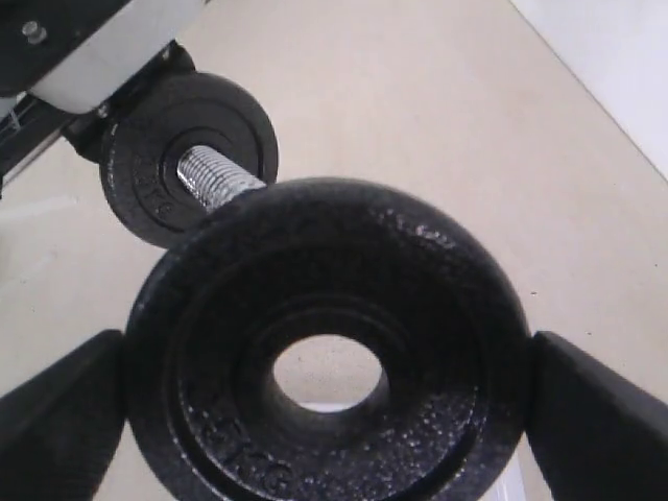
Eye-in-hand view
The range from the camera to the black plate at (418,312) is 10.8 cm.
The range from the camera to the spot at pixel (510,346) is 10.9 cm.
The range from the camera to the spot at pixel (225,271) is 10.5 cm.
